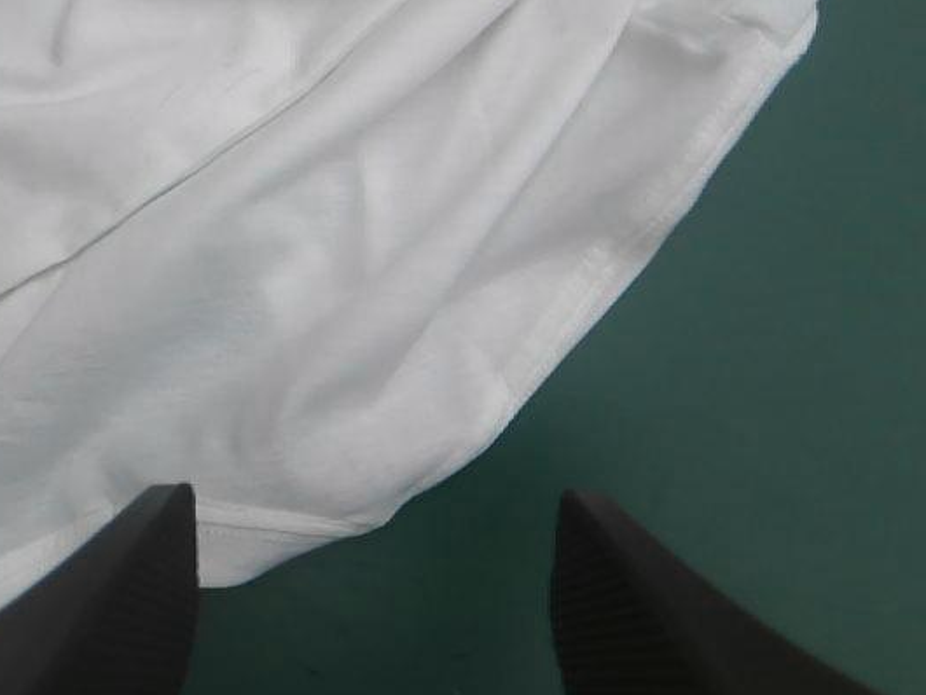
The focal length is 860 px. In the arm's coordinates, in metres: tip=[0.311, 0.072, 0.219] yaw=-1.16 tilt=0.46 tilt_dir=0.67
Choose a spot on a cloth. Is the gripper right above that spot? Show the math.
Cloth: at (252, 222)
Where the gripper would land: (420, 470)
Offset right in the image ≈ -0.053 m
Offset up in the image ≈ 0.073 m
Image right, in the arm's axes = (cos(yaw), sin(yaw)) = (cos(-1.16), sin(-1.16)) = (0.399, -0.917)
Image up, in the arm's axes = (-sin(yaw), cos(yaw)) = (0.917, 0.399)
Move = offset right * image right + offset up * image up = -0.053 * (0.399, -0.917) + 0.073 * (0.917, 0.399) = (0.046, 0.078) m
New position = tip + move = (0.311, 0.072) + (0.046, 0.078) = (0.357, 0.150) m
Distance to move = sqrt(0.046^2 + 0.078^2) = 0.091 m
Lined up (within 0.02 m)? 0.091 >= 0.02, so no
